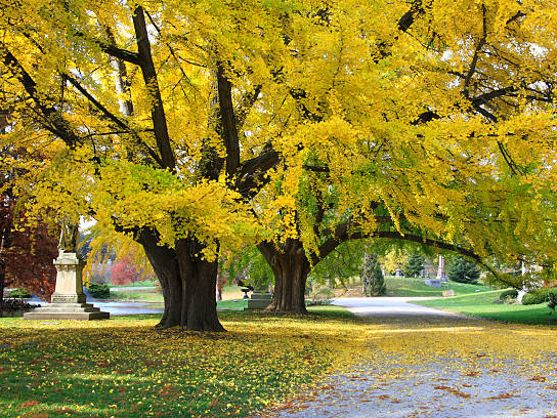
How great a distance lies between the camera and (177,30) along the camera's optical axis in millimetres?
8647

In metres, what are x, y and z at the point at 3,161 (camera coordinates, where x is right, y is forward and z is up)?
(-5.02, 9.87, 0.87)

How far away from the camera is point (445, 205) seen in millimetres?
10025

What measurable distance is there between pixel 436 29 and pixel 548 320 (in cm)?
1324

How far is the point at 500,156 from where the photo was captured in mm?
12769

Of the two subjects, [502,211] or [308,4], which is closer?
[308,4]

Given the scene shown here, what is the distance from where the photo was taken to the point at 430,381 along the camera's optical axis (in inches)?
256

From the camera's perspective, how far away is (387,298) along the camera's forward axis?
139 ft

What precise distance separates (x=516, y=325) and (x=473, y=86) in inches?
370

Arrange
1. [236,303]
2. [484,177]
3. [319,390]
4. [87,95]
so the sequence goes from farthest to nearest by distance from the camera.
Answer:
[236,303] > [484,177] > [87,95] > [319,390]

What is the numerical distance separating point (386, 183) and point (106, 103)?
18.2ft

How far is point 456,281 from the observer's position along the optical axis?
6010cm

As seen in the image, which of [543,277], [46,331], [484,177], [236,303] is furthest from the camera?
[236,303]

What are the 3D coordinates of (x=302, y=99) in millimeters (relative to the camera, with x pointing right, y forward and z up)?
(361, 8011, 1632)

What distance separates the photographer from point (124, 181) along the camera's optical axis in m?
7.57

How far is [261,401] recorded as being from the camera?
5359mm

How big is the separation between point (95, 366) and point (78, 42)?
13.7 feet

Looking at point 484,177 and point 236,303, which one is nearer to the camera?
point 484,177

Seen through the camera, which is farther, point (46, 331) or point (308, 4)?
point (46, 331)

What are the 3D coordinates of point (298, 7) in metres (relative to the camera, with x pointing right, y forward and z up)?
(0.28, 7.61, 2.86)

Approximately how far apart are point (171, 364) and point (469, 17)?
6.80 meters

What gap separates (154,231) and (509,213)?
8761 mm

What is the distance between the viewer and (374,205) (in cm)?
1631
